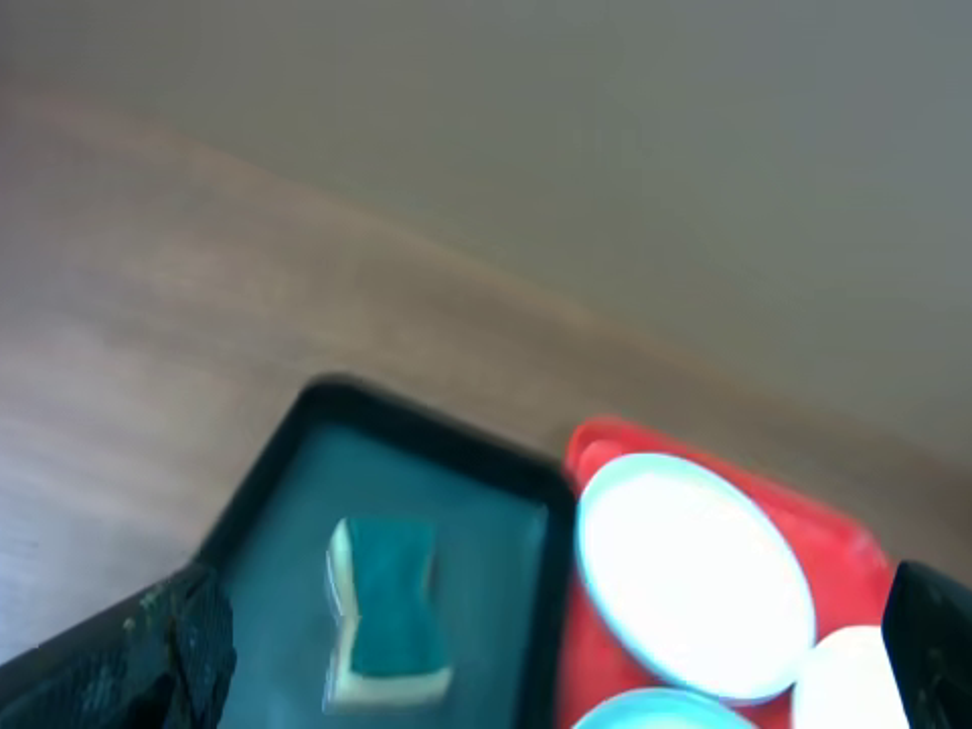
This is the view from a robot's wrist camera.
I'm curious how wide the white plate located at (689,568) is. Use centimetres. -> 19 centimetres
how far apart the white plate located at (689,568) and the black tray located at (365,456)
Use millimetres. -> 242 millimetres
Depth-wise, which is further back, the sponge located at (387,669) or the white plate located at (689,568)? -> the white plate
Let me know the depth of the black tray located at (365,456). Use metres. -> 0.43 metres
